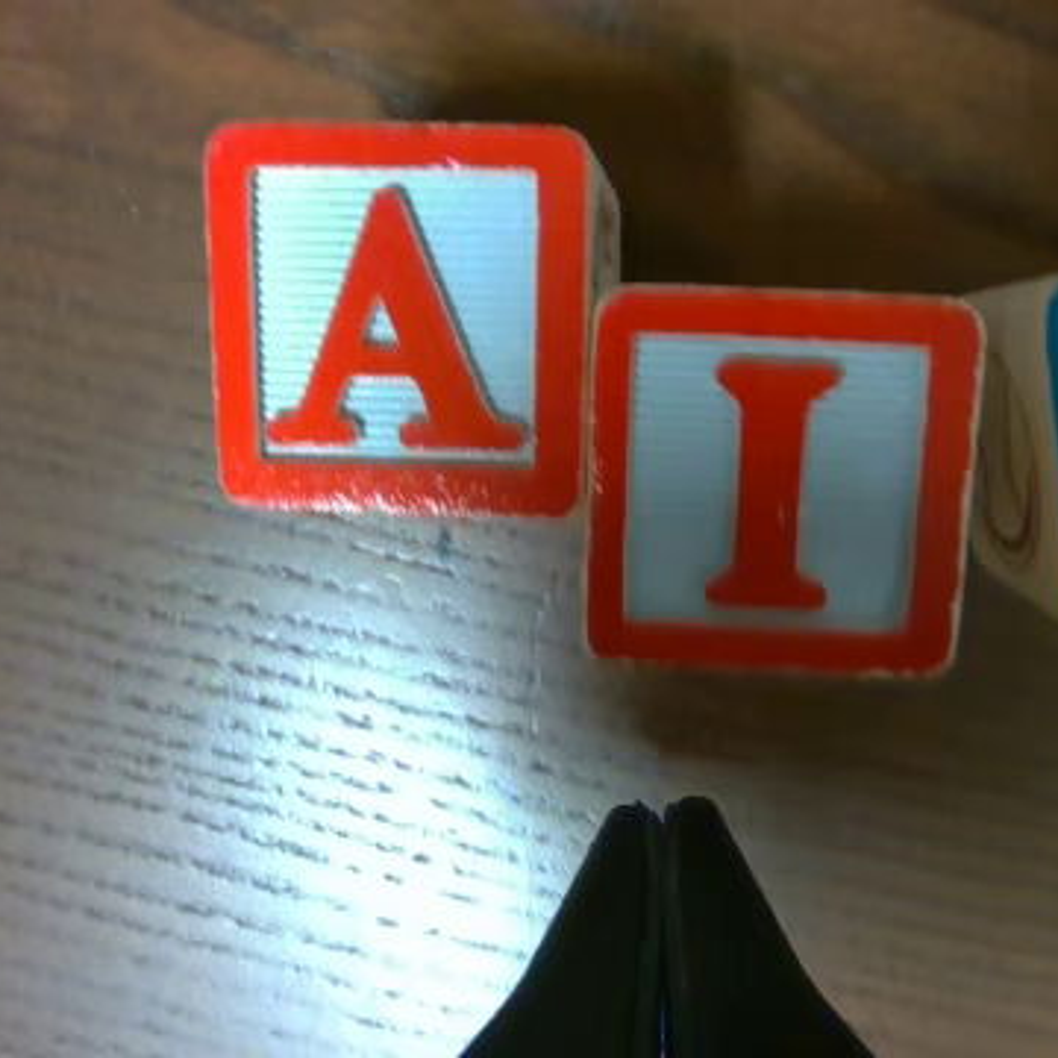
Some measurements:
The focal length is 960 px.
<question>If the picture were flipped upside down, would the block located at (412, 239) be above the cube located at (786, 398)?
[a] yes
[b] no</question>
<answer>[b]</answer>
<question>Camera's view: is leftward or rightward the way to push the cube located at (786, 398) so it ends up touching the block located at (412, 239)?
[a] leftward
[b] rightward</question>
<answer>[a]</answer>
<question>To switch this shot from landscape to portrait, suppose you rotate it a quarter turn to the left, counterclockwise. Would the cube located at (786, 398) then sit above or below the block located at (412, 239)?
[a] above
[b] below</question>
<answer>[a]</answer>
